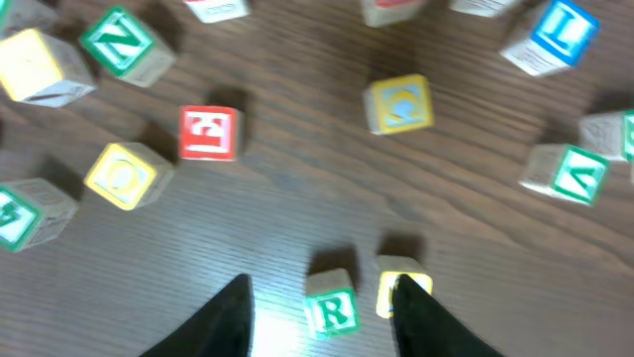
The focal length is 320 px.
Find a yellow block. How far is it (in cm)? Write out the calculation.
Position in the image: (122, 177)
Endpoints: (97, 161), (144, 192)
Size in pixels = √((144 - 97)² + (192 - 161)²) = 56 px
Real size ≈ 3.1 cm
Depth = focal length × real size / size in pixels = 320 × 3.1 / 56 = 17.7 cm
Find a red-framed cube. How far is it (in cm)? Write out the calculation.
Position in the image: (210, 123)
Endpoints: (180, 133), (240, 133)
Size in pixels = 240 - 180 = 60 px
Real size ≈ 3.3 cm
Depth = focal length × real size / size in pixels = 320 × 3.3 / 60 = 17.6 cm
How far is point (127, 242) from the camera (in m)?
0.217
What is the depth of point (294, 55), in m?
0.209
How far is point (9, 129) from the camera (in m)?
0.205
